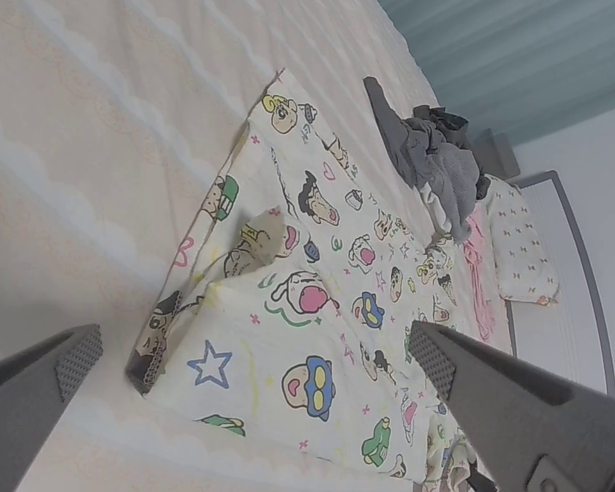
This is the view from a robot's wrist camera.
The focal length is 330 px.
Checking: how far is the surface at [530, 92] from my camera right now (mm)? Reply in plain English.
Somewhere near 1561 mm.
What depth does the camera see the surface at [392, 83] at (mm)? Reply in plain English.
Maybe 689 mm.
what depth is the surface at [215, 436] at
Report lengths in mm. Reply in plain English.
It's about 171 mm away.
From where the camera is, is the surface at [546, 124] the more distant one compared to the surface at [213, 298]? Reply YES or NO.
YES
What is the distance between the camera and the surface at [228, 357] (mm)? Reply in plain English.
It's roughly 169 mm from the lens.
Tell me how far into the scene the surface at [174, 434] sits, measured from the camera. Report lengths in mm. Reply in plain English.
Depth: 152 mm.
